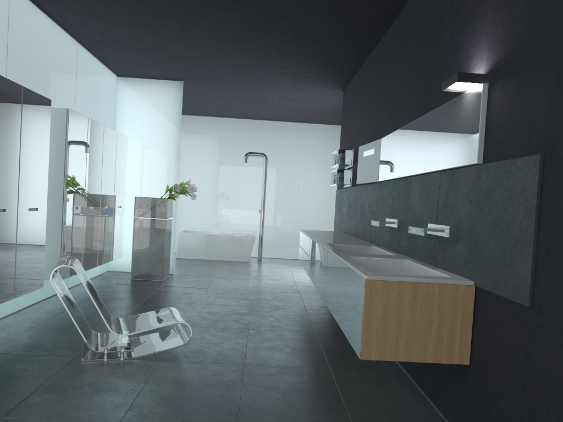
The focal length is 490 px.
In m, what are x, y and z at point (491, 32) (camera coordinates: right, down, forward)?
(1.39, -1.25, 3.23)

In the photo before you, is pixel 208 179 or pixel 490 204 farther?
pixel 208 179

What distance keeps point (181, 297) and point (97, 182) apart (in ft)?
7.14

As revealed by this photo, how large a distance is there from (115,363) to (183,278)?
489 centimetres

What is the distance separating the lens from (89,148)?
704 cm

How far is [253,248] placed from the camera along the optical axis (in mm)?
13449

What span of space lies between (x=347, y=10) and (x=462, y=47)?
2288 mm

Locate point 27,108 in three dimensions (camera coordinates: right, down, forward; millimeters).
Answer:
(-2683, -1194, 5143)

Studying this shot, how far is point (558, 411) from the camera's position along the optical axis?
229cm

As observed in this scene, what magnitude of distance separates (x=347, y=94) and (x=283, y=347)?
17.9ft

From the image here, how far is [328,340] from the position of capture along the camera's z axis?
5.55m

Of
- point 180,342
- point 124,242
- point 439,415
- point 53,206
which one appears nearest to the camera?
point 439,415

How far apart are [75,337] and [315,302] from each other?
3.74m

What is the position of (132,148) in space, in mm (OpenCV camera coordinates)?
(-2882, -1426, 9445)

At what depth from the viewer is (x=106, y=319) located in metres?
4.51

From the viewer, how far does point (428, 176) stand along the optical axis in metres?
4.24

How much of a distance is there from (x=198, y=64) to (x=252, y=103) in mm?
3053

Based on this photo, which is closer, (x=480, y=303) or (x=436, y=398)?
(x=480, y=303)

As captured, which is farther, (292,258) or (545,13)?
(292,258)

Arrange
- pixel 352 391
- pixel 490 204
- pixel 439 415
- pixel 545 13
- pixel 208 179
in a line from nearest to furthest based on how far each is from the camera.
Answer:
pixel 545 13
pixel 490 204
pixel 439 415
pixel 352 391
pixel 208 179

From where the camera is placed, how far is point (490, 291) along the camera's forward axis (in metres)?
2.98

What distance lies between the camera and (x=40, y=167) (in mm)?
5539

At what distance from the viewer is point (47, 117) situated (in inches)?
222
